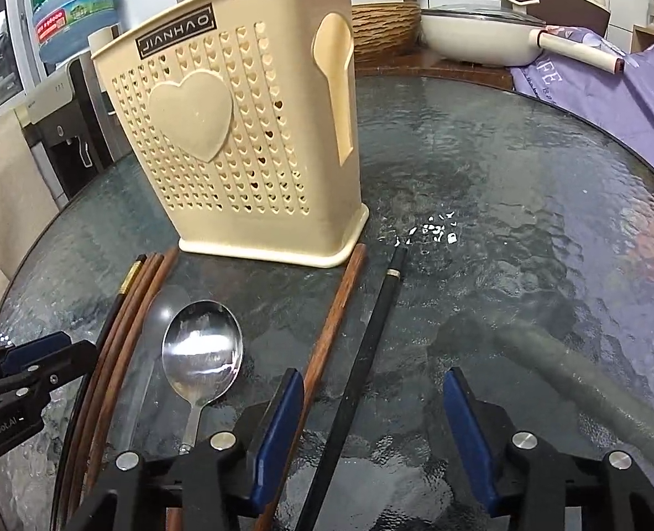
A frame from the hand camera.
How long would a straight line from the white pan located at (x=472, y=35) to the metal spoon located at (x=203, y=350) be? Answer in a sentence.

The actual distance between the white pan located at (x=472, y=35) and the metal spoon located at (x=203, y=350) is close to 0.695 m.

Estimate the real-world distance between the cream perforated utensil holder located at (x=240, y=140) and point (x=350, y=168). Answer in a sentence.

The cream perforated utensil holder located at (x=240, y=140) and point (x=350, y=168) sit about 0.063 m from each other.

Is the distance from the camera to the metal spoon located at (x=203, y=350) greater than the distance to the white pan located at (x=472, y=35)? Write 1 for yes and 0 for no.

0

